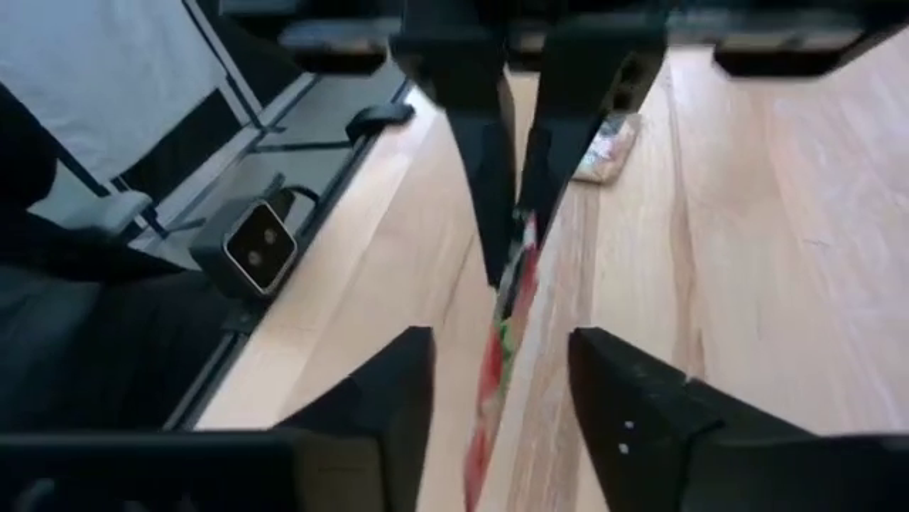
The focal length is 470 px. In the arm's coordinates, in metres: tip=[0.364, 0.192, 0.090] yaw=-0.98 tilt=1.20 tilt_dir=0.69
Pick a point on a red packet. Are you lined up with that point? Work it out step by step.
Red packet: at (519, 278)
Going straight down, the gripper lands at: (551, 487)
Error right in the image ≈ 0.006 m, ignoring height (the point only appears left of the landing spot because of the viewpoint)
Error up in the image ≈ 0.023 m
Image right, in the arm's axes = (cos(yaw), sin(yaw)) = (cos(-0.98), sin(-0.98)) = (0.557, -0.830)
Image up, in the arm's axes = (-sin(yaw), cos(yaw)) = (0.830, 0.557)
Move = error right · image right + error up · image up = 0.006 · (0.557, -0.830) + 0.023 · (0.830, 0.557) = (0.022, 0.008) m
Goal = tip + move = (0.364, 0.192) + (0.022, 0.008) = (0.386, 0.200) m
Length of the move = √(0.022² + 0.008²) = 0.023 m
Lined up (within 0.02 m)? 0.023 ≥ 0.02, so no
